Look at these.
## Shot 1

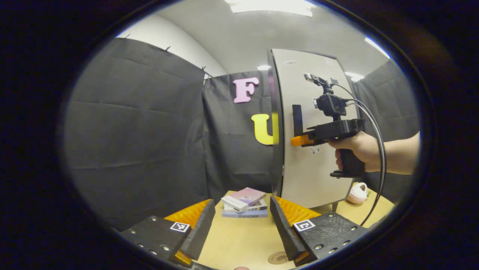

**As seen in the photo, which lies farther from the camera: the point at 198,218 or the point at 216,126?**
the point at 216,126

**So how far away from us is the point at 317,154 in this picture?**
0.388m

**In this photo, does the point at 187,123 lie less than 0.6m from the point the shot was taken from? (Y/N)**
N

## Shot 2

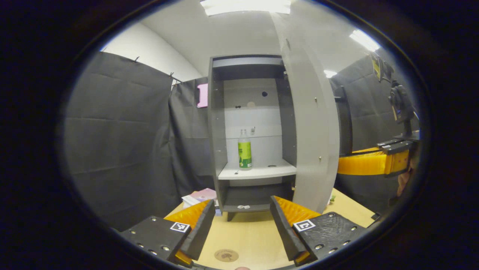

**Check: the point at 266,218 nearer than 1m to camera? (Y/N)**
Y

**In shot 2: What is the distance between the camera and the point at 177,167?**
1.121m

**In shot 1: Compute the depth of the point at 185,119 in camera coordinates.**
0.994m

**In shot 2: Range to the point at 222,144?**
0.688m

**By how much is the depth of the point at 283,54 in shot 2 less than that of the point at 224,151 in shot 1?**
0.689m

